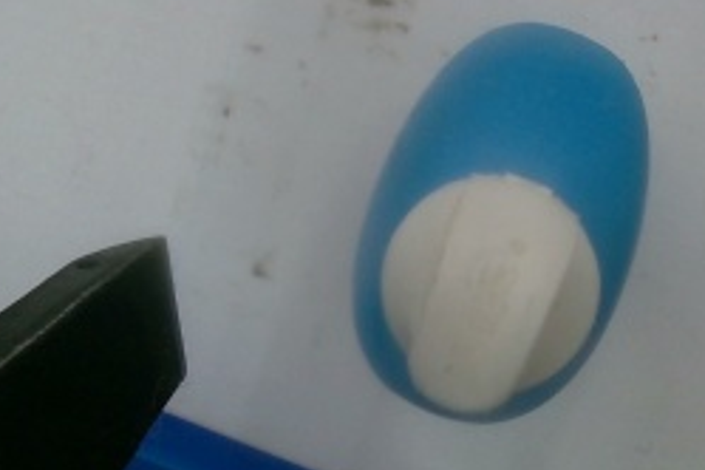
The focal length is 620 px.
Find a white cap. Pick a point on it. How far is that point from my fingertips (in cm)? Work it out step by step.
Where the fingertips would meet: pixel (472, 279), depth ~ 11.4 cm
White cap: pixel (491, 264), depth ~ 8.6 cm
Forward = object depth - fingertip depth = 8.6 - 11.4 = -2.8 cm
Right of the fingertips ~ 0.0 cm
Down from the fingertips ~ -0.4 cm
Total distance = sqrt(forward**2 + right**2 + down**2) = sqrt((-2.8)**2 + 0.0**2 + (-0.4)**2) = 2.8 cm
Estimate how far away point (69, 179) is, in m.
0.298
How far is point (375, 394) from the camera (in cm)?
29.4
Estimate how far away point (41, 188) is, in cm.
30.0
